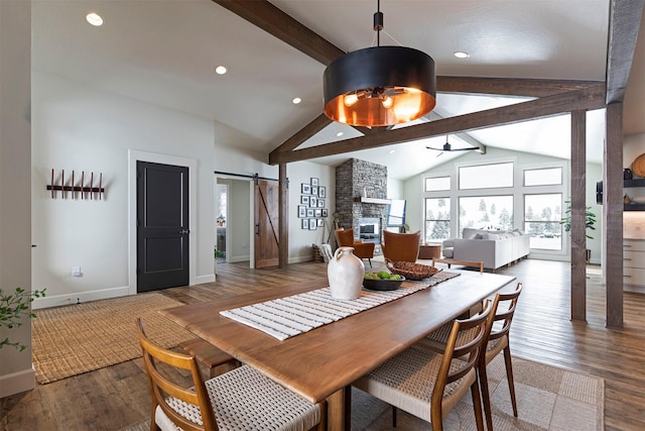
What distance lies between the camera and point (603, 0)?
7.29ft

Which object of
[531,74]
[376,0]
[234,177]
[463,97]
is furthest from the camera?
[234,177]

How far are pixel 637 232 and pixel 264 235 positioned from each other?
6801mm

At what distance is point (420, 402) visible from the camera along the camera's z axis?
4.17 feet

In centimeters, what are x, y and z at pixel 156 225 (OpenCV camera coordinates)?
(-259, 16, 496)

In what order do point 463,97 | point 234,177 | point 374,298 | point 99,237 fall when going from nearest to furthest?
point 374,298 < point 99,237 < point 463,97 < point 234,177

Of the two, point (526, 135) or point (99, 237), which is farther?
point (526, 135)

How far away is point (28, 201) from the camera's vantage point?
2184mm

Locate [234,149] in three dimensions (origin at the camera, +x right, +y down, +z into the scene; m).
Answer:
(-1.92, -1.43, 6.92)

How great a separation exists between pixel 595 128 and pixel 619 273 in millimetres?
3518

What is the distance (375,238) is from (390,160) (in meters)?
2.50

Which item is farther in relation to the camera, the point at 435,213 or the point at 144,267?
the point at 435,213

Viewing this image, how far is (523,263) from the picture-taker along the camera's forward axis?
8016 millimetres

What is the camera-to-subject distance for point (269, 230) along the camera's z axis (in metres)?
7.68

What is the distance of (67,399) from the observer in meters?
2.07

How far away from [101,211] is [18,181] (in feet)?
8.43

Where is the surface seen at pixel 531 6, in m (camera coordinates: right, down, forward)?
(1.62, -1.62, 2.46)

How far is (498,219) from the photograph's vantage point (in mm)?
9859

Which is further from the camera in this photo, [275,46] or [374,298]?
[275,46]

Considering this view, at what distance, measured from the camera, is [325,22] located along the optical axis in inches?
140

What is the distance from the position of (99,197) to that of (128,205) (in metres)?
0.37

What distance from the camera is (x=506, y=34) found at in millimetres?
2908

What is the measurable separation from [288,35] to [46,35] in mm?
2596
